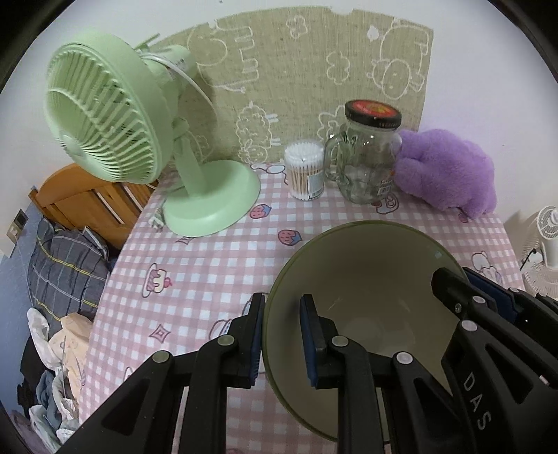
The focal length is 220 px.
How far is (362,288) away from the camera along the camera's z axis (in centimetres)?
14.8

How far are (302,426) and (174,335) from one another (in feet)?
0.582

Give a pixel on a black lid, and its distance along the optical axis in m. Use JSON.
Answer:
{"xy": [373, 113], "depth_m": 0.195}

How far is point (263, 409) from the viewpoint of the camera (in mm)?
167

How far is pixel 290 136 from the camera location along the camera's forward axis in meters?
0.339

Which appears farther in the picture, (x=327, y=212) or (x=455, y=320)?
(x=327, y=212)

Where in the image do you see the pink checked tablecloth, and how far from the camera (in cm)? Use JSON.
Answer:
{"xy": [195, 279], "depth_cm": 26.1}

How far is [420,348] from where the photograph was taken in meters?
0.119

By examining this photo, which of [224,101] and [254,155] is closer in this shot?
[224,101]

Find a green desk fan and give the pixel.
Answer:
(115,115)

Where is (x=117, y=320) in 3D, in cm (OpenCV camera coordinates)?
(-24.0, 11.1, 23.2)

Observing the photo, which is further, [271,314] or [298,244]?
[298,244]

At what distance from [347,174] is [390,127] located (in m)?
0.092

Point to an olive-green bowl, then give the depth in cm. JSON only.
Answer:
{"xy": [370, 279], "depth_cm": 14.6}

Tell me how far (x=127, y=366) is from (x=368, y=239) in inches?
12.37

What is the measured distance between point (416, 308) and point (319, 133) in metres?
0.309

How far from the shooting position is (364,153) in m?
0.233

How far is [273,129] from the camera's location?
33.0cm

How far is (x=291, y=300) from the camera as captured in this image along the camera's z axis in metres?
0.120

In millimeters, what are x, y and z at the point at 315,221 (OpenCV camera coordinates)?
(46, -31, 293)

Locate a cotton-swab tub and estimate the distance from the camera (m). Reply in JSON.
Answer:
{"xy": [304, 169], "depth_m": 0.272}

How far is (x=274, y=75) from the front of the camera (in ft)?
0.816

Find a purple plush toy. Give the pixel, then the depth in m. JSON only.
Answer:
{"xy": [443, 171], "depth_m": 0.242}
